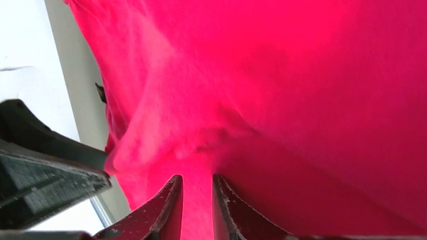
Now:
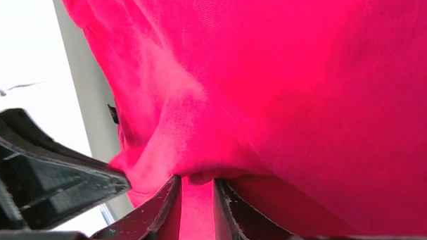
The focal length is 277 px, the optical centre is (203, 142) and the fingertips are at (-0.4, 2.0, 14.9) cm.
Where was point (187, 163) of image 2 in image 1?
[172, 132]
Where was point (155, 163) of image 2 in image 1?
[143, 136]
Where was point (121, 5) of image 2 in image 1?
out of view
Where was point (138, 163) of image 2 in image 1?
[126, 139]
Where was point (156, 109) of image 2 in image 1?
[142, 82]
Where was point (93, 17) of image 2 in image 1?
out of view
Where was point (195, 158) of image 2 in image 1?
[180, 126]
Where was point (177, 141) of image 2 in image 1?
[162, 111]
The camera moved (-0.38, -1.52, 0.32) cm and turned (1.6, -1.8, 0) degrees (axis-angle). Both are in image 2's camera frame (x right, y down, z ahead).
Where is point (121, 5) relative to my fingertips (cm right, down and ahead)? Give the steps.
Same point in image 1: out of view, so can't triangulate
Depth ≈ 16.8 cm
Right of the camera ≈ -5.1 cm
Down from the camera ≈ -8.4 cm
From the fingertips = (right, down, depth) − fingertips = (-5.1, -8.4, 16.8) − (-0.4, 2.0, 14.9) = (-4.7, -10.4, 1.9) cm
If I closed now, would that point be between the fingertips? no
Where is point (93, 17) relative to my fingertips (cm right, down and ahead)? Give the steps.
Same point in image 1: out of view, so can't triangulate
Depth ≈ 19.2 cm
Right of the camera = (x − centre x) × depth ÷ focal length = (93 − 203) × 19.2 ÷ 277 = -7.6 cm
Down from the camera = (y − centre y) × depth ÷ focal length = (17 − 142) × 19.2 ÷ 277 = -8.7 cm
From the fingertips = (right, down, depth) − fingertips = (-7.6, -8.7, 19.2) − (-0.4, 2.0, 14.9) = (-7.2, -10.7, 4.3) cm
If I closed now, would that point be between the fingertips? no
